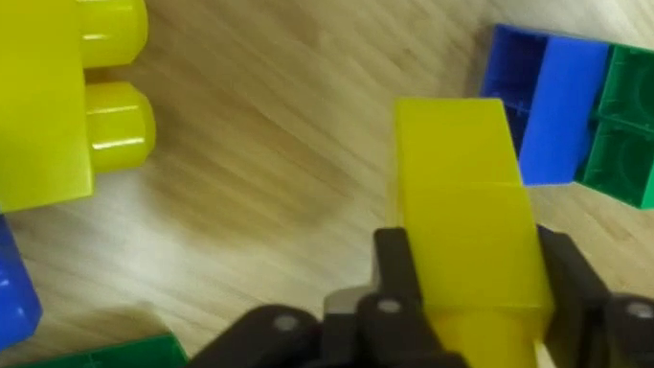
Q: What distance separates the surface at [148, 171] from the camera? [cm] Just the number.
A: 24.1
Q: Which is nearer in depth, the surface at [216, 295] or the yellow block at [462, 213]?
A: yellow block at [462, 213]
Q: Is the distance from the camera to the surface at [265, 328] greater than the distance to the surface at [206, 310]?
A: no
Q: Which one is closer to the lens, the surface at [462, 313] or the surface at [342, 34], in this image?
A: surface at [462, 313]
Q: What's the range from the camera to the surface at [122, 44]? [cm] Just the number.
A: 19.6
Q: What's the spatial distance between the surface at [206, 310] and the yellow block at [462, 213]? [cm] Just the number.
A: 14.2
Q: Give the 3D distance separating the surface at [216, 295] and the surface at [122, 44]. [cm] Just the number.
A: 11.1
